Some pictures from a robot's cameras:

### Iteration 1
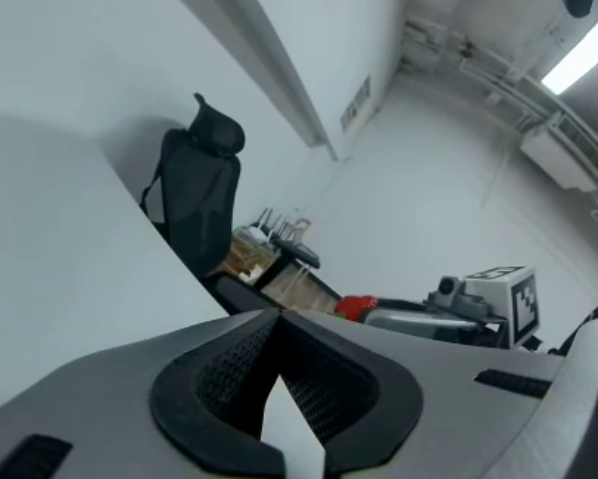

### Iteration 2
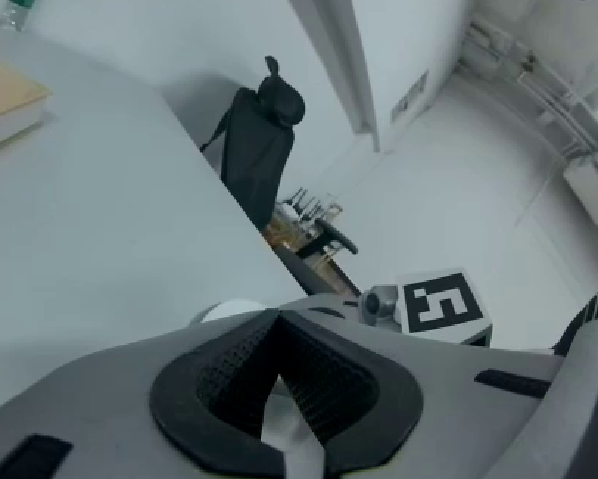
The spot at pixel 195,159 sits 42 centimetres from the camera.
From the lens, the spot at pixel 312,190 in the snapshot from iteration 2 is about 225 centimetres away.
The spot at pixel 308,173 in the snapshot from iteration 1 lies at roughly 225 centimetres from the camera.
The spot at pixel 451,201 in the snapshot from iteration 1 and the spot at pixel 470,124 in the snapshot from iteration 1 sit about 99 centimetres from each other.
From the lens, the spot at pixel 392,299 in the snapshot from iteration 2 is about 18 centimetres away.
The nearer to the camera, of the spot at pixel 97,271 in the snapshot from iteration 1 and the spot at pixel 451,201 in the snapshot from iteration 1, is the spot at pixel 97,271 in the snapshot from iteration 1.
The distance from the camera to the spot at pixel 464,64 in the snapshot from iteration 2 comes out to 188 centimetres.
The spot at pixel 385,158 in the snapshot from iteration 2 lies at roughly 248 centimetres from the camera.
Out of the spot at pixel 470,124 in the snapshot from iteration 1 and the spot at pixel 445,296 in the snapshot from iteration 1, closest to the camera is the spot at pixel 445,296 in the snapshot from iteration 1.
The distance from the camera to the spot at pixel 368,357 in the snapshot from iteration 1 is 7 centimetres.
